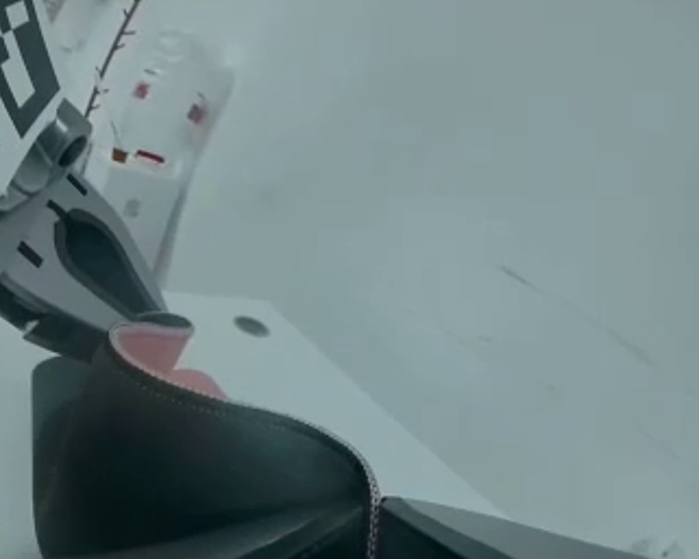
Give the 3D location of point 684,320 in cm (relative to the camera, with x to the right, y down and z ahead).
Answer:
(55.5, 4.5, 38.4)

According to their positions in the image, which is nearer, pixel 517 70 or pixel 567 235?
pixel 567 235

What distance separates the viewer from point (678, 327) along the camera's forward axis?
388 mm

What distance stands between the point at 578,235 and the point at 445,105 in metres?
0.393

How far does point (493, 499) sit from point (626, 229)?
560 millimetres

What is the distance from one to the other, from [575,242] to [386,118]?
19.62 inches

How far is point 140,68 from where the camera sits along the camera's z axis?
957 mm

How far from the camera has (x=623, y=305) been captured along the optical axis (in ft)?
1.465

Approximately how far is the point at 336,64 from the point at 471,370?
860 millimetres

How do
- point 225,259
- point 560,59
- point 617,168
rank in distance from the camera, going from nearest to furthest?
point 617,168 → point 560,59 → point 225,259

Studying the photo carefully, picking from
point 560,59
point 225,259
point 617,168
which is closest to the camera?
point 617,168

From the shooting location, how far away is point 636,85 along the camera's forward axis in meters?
0.459

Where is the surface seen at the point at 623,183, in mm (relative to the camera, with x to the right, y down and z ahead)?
(476, -190, 468)

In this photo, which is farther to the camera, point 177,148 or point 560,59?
point 177,148

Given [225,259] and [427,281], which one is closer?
[427,281]

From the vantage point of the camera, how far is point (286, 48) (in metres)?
0.979

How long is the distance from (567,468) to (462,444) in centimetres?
20.4

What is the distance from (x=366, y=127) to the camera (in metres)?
0.774

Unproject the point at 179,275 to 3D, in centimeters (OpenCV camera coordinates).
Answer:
(-62.0, -2.9, 115.7)

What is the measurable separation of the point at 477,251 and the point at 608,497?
1.725 ft

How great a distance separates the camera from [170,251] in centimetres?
121.7

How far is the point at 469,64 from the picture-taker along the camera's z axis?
0.648 meters

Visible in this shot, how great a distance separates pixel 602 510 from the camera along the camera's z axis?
39.2 cm
